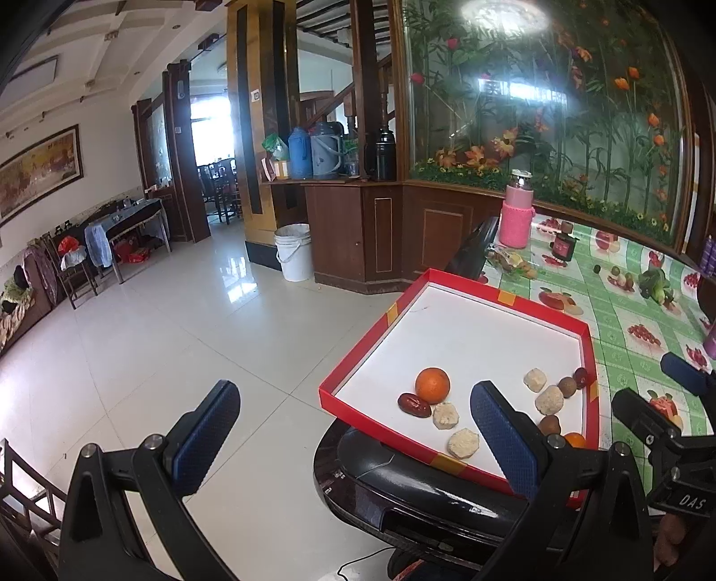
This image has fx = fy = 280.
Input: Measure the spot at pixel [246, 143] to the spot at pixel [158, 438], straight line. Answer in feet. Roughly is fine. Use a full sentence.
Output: The direct distance between the spot at pixel [246, 143] and the spot at pixel [158, 438] works out to 7 ft.
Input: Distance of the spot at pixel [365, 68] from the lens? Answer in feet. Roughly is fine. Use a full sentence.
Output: Relative to the camera, the spot at pixel [365, 68] sits at a depth of 4 ft.
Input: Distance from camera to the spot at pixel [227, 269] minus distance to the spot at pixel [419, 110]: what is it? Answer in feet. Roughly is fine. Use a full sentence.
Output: Taking the spot at pixel [419, 110] as the reference, the spot at pixel [227, 269] is farther away by 3 ft.
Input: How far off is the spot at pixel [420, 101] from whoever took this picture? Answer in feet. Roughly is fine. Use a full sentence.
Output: Relative to the camera, the spot at pixel [420, 101] sits at a depth of 4 ft.
